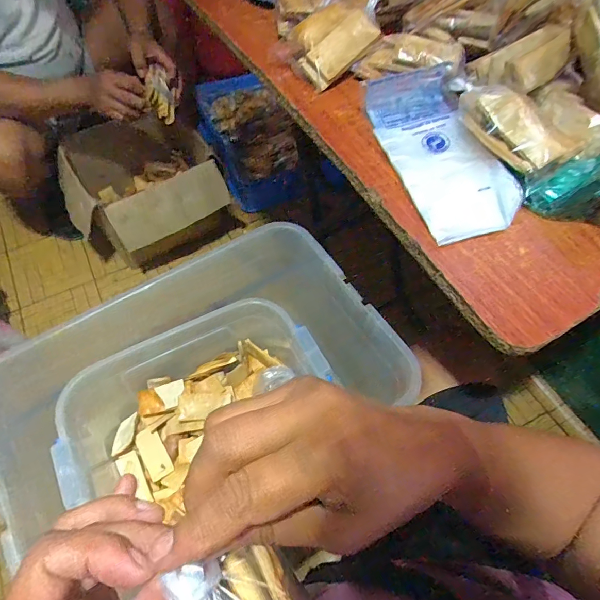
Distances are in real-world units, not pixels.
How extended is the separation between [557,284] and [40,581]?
400 millimetres

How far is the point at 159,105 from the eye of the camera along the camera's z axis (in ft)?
2.909

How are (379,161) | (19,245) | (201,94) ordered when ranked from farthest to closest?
(201,94) > (19,245) > (379,161)

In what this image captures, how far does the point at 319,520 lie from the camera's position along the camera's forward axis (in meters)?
0.167

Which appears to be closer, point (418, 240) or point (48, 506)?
point (418, 240)

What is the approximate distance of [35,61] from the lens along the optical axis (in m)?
0.966

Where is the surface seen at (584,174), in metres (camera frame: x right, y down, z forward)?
(0.272, -0.120, 0.386)

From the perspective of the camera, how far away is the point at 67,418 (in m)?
0.513

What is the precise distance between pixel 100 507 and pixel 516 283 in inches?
13.59

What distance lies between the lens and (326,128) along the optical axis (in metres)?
0.439

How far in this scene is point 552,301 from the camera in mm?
347

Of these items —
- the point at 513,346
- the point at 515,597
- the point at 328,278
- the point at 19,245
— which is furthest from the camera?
the point at 19,245

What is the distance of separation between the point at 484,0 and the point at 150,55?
2.298 ft

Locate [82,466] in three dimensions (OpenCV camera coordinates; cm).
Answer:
(-27.9, 21.4, 51.8)

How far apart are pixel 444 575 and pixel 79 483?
0.415 m

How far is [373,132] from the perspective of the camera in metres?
0.440

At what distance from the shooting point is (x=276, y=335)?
2.305 ft

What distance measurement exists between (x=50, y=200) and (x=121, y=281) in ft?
1.030

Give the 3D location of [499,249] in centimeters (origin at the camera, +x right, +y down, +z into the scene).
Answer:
(18.2, -4.6, 36.8)

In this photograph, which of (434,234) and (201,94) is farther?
(201,94)

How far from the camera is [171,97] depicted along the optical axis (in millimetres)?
886

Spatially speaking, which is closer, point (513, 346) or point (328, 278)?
point (513, 346)

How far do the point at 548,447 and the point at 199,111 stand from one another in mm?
1457
